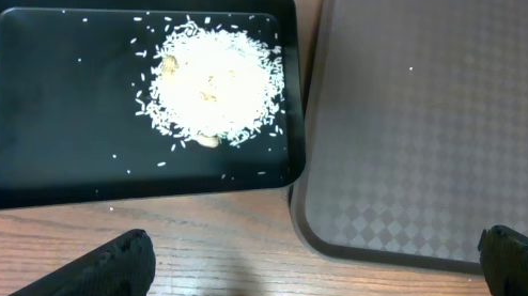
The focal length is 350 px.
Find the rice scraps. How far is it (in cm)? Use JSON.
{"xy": [211, 86], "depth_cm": 31.9}
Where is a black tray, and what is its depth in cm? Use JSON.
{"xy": [34, 161], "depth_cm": 28.6}
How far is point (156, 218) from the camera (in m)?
0.298
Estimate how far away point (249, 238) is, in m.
0.309
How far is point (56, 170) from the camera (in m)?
0.288
